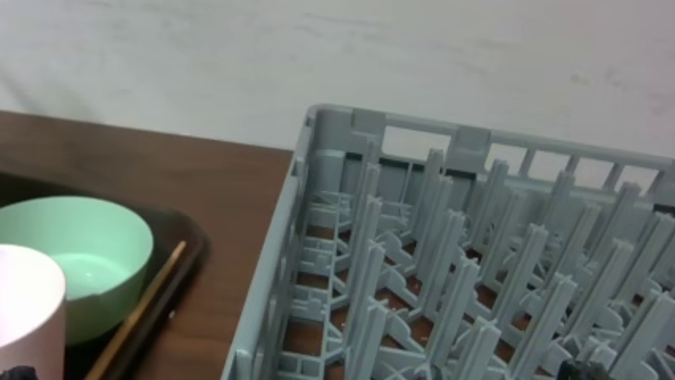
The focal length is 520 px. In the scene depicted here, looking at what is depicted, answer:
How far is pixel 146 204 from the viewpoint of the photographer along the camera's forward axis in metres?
0.448

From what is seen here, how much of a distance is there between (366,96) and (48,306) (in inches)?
17.14

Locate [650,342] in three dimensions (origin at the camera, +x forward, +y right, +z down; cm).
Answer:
(30.8, 17.9, 8.8)

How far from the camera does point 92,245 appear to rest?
347 millimetres

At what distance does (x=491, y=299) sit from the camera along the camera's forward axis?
1.340 ft

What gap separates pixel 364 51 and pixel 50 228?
1.226 feet

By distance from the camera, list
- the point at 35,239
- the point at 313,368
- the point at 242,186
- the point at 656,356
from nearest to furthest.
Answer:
the point at 313,368, the point at 35,239, the point at 656,356, the point at 242,186

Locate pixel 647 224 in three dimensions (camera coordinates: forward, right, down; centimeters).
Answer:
(41.2, 23.3, 2.7)

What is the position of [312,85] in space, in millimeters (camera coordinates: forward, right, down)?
(591, -30, -118)

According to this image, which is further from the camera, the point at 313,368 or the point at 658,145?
the point at 658,145

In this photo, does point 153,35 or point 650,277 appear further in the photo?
point 153,35

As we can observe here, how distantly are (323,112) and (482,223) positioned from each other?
0.163 m

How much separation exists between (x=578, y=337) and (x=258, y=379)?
0.256m

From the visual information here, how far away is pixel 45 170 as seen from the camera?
18.55 inches

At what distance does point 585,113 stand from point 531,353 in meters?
0.366

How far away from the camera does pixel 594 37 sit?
0.560 meters

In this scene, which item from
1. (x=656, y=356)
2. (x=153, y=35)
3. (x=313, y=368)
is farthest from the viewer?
(x=153, y=35)

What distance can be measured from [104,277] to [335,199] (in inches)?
8.53

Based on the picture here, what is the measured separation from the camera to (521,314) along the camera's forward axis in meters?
0.388

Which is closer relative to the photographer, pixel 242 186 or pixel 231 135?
pixel 242 186

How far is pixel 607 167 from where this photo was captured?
51.2 centimetres

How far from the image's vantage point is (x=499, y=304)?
36.6 cm

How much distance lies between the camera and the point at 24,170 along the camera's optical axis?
464 millimetres
